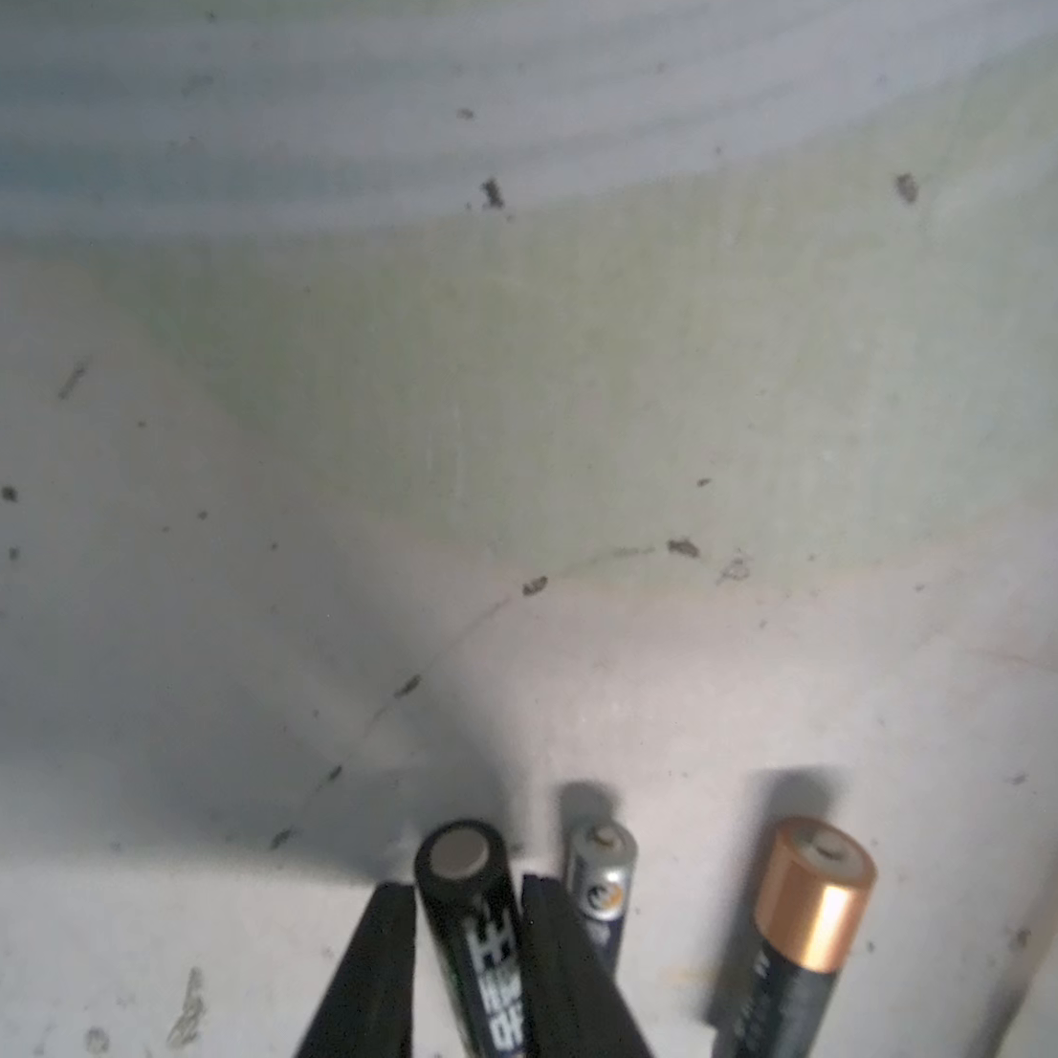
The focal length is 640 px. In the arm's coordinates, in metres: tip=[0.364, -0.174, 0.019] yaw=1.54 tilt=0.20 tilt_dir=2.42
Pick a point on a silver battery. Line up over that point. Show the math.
Silver battery: at (601, 878)
Spot straight below the gripper: (468, 887)
Offset right in the picture ≈ 0.021 m
Offset up in the picture ≈ -0.001 m
Picture right, in the arm's axes = (cos(yaw), sin(yaw)) = (cos(1.54), sin(1.54)) = (0.031, 1.000)
Picture up, in the arm's axes = (-sin(yaw), cos(yaw)) = (-1.000, 0.031)
Move = offset right × picture right + offset up × picture up = 0.021 × (0.031, 1.000) + (-0.001) × (-1.000, 0.031) = (0.002, 0.021) m
Target = tip + move = (0.364, -0.174) + (0.002, 0.021) = (0.366, -0.153) m
Distance to move = √(0.002² + 0.021²) = 0.021 m
Already lined up (within 0.02 m)? 0.021 ≥ 0.02, so no
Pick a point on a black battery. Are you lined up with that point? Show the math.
Black battery: at (473, 943)
Spot straight below the gripper: (468, 887)
Offset right in the picture ≈ 0.000 m
Offset up in the picture ≈ -0.002 m
Picture right, in the arm's axes = (cos(yaw), sin(yaw)) = (cos(1.54), sin(1.54)) = (0.031, 1.000)
Picture up, in the arm's axes = (-sin(yaw), cos(yaw)) = (-1.000, 0.031)
Move = offset right × picture right + offset up × picture up = 0.000 × (0.031, 1.000) + (-0.002) × (-1.000, 0.031) = (0.002, 0.000) m
Target = tip + move = (0.364, -0.174) + (0.002, 0.000) = (0.366, -0.174) m
Distance to move = √(0.002² + 0.000²) = 0.002 m
Lined up (within 0.02 m)? 0.002 < 0.02, so yes
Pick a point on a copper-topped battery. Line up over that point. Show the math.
Copper-topped battery: at (811, 903)
Spot straight below the gripper: (468, 887)
Offset right in the picture ≈ 0.053 m
Offset up in the picture ≈ -0.005 m
Picture right, in the arm's axes = (cos(yaw), sin(yaw)) = (cos(1.54), sin(1.54)) = (0.031, 1.000)
Picture up, in the arm's axes = (-sin(yaw), cos(yaw)) = (-1.000, 0.031)
Move = offset right × picture right + offset up × picture up = 0.053 × (0.031, 1.000) + (-0.005) × (-1.000, 0.031) = (0.007, 0.053) m
Target = tip + move = (0.364, -0.174) + (0.007, 0.053) = (0.371, -0.121) m
Distance to move = √(0.007² + 0.053²) = 0.053 m
Already lined up (within 0.02 m)? 0.053 ≥ 0.02, so no
